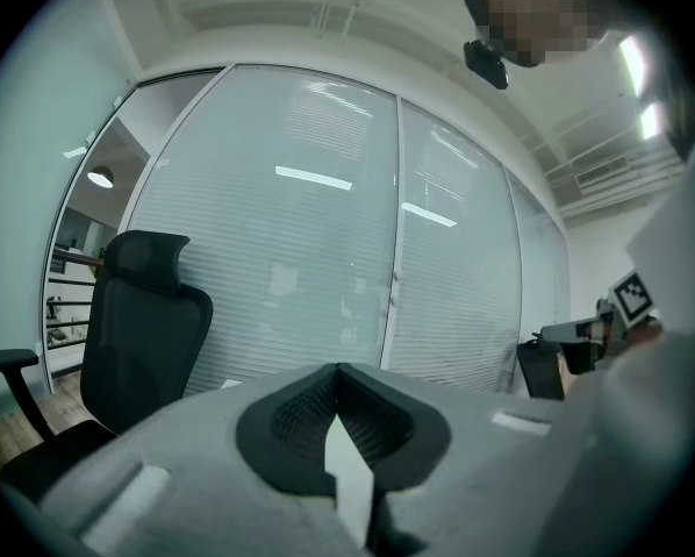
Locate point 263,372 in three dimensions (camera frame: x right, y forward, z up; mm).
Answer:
(-277, 501, -313)

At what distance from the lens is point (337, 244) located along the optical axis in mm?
617

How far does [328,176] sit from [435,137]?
81.2cm

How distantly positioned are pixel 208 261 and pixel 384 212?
677mm

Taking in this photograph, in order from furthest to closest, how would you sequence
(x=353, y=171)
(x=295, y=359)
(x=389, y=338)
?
(x=353, y=171) → (x=389, y=338) → (x=295, y=359)

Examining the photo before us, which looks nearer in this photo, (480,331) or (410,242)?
(410,242)

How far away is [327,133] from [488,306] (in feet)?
3.906

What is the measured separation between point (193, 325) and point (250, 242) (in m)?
0.313

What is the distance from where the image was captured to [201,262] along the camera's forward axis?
0.483 m

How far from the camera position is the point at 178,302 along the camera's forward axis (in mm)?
350

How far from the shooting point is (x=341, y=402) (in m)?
0.097

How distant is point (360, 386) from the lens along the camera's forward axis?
0.271ft

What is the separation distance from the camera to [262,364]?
50.5 cm

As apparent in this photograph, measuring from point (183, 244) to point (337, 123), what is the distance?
82.6 centimetres

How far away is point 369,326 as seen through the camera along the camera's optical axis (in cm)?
61.8

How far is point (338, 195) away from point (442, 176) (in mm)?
624

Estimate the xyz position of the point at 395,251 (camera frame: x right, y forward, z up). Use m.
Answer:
(0.187, 0.666, 0.104)

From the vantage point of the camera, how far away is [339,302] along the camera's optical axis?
1.963ft

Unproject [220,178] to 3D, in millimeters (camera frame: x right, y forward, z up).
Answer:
(-475, 518, 383)

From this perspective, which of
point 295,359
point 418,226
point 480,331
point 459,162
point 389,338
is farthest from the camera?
point 459,162

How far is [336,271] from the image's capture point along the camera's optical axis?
1.989 feet

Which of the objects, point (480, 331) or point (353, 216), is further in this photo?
point (480, 331)

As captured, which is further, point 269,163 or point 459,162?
point 459,162
